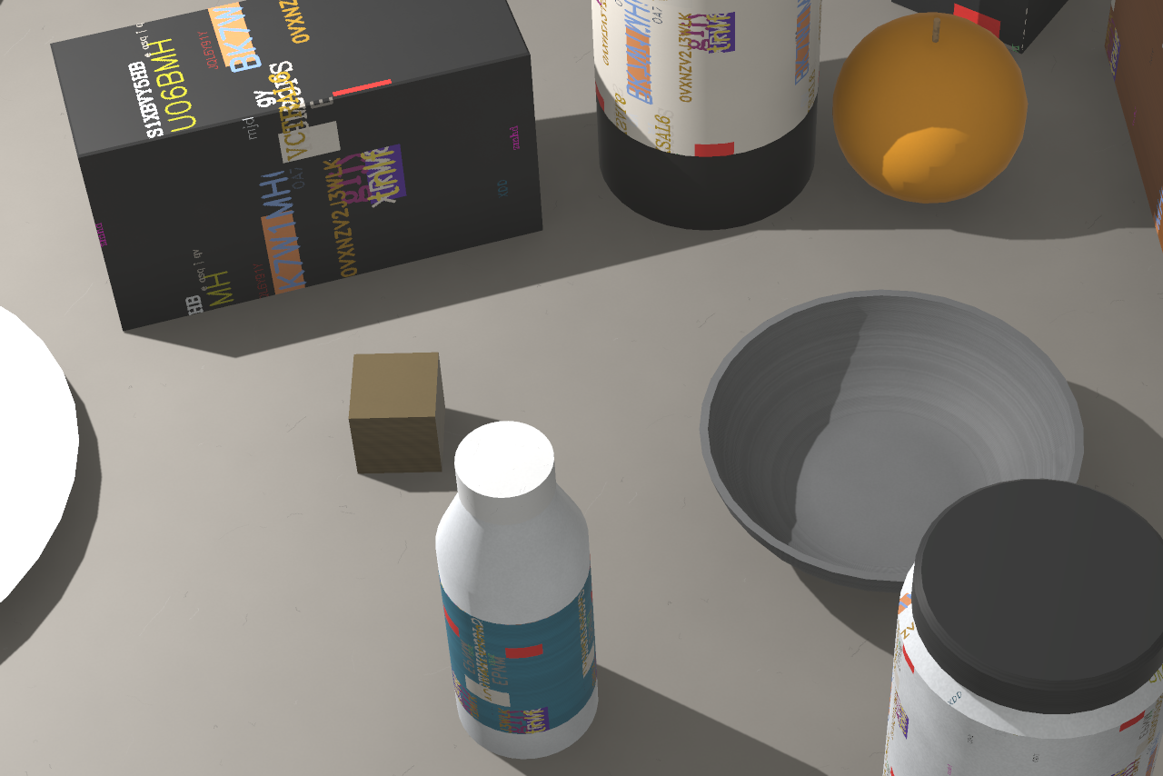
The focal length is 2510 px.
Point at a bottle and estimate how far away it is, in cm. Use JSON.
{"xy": [517, 596], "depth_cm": 76.7}
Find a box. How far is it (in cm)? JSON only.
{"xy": [298, 144], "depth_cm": 92.5}
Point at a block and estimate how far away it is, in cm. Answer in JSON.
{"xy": [397, 412], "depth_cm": 89.5}
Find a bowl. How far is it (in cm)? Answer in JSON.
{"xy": [878, 427], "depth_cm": 91.7}
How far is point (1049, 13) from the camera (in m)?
1.061
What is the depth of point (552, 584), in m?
0.769
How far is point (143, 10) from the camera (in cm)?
109.5
